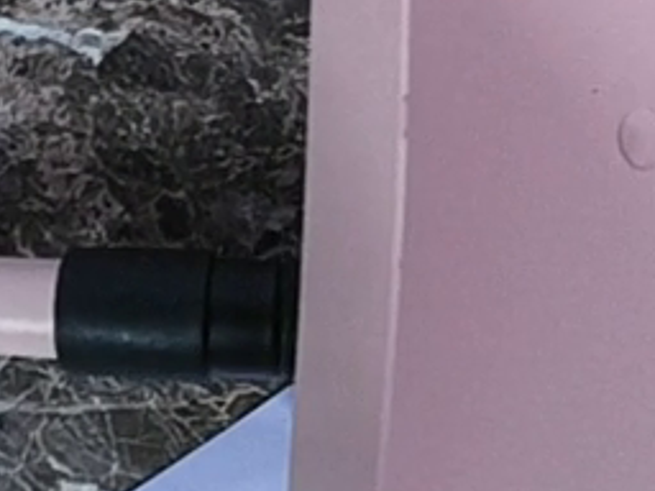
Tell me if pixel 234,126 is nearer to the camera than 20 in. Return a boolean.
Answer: True
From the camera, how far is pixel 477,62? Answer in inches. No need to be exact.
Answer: About 5 in.
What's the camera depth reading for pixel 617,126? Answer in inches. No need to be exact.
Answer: About 5 in.
